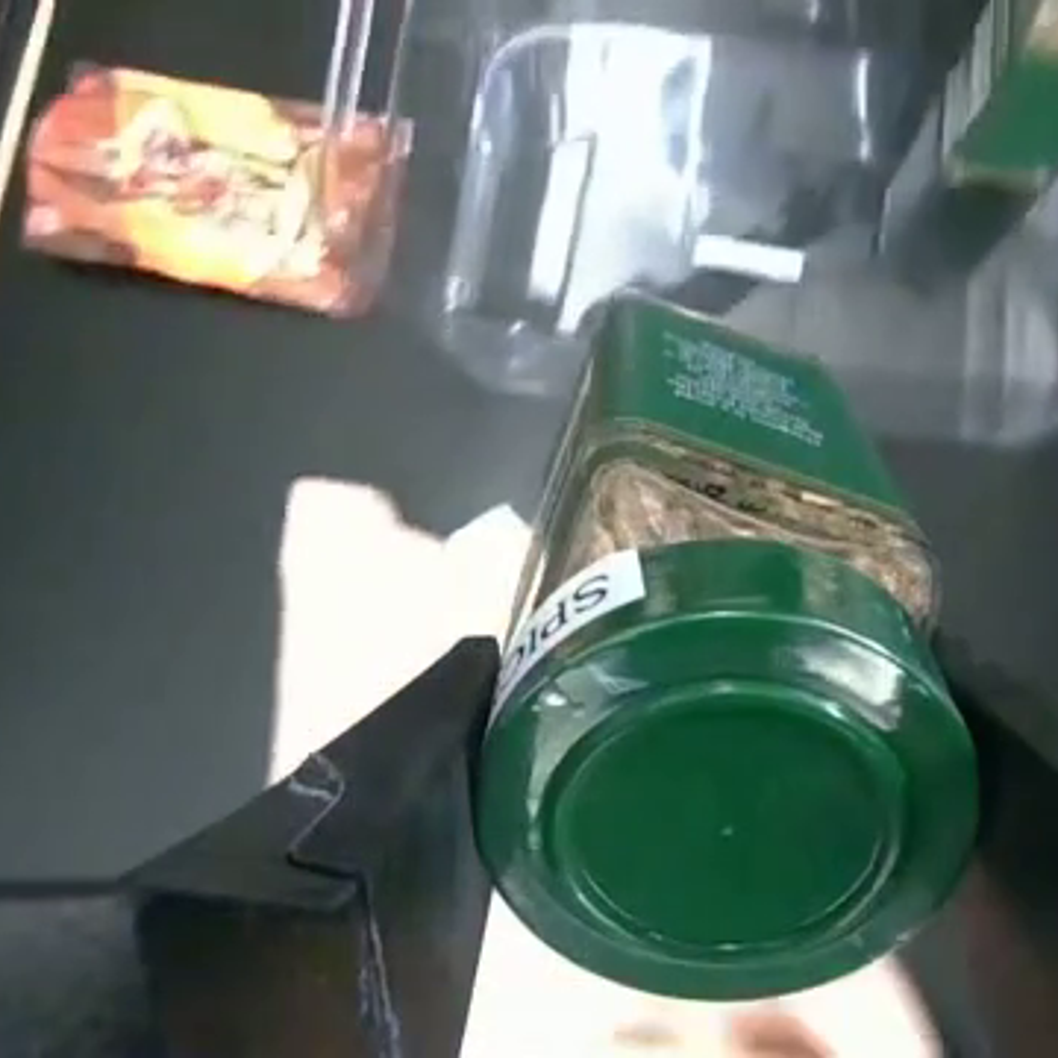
Query: distance between the flat orange-red packet located at [216, 186] and the green lid located at [724, 700]?
Result: Best guess: 13 inches.
Query: How much is the width of the flat orange-red packet?
Result: About 3 inches, judging by the image.
Query: Estimate the physical length of the flat orange-red packet from the picture.
Result: Estimated 5 inches.
Query: Find the distance between the green lid and the camera.
Result: Maybe 3 inches.
